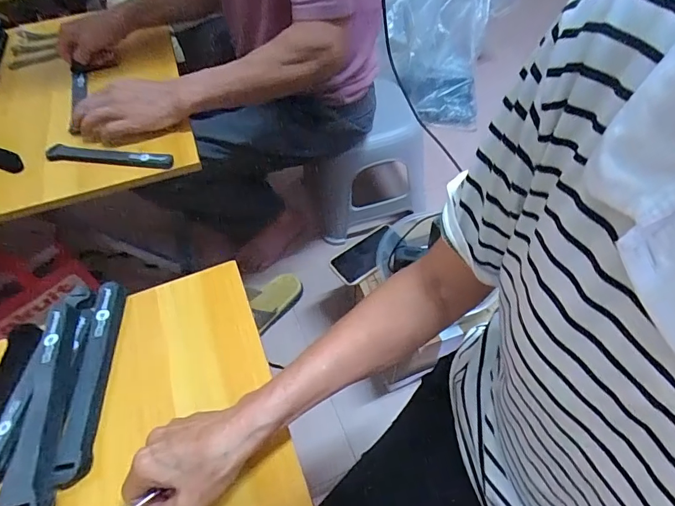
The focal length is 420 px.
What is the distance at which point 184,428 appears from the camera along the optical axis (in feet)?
1.10

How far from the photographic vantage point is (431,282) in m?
0.37

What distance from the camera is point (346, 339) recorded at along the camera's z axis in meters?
0.35

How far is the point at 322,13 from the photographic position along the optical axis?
0.58 metres

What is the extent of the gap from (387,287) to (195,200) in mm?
663

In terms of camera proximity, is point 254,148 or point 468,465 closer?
point 468,465

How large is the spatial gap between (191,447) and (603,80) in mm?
350

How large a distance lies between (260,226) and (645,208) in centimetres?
94.2

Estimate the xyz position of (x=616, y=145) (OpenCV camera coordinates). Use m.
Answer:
(0.121, -0.047, 0.180)

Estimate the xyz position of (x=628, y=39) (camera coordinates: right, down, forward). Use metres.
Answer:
(0.131, -0.096, 0.186)

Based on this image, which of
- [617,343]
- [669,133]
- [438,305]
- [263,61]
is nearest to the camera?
[669,133]

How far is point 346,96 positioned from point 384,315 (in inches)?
21.66

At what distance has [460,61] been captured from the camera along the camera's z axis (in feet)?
4.83

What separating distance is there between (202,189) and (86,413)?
1.869 feet

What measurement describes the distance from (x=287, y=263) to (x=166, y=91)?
57.4 centimetres

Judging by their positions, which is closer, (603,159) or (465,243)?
(603,159)

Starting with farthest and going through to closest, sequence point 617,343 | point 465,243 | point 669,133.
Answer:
1. point 465,243
2. point 617,343
3. point 669,133

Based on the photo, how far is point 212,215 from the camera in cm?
97.5

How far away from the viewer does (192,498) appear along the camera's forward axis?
1.008 ft

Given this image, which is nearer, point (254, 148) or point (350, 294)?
point (254, 148)

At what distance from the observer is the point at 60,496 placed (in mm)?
372

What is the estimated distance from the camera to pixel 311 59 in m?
0.61

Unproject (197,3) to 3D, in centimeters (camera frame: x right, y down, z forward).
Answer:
(-28.6, -51.4, 87.4)
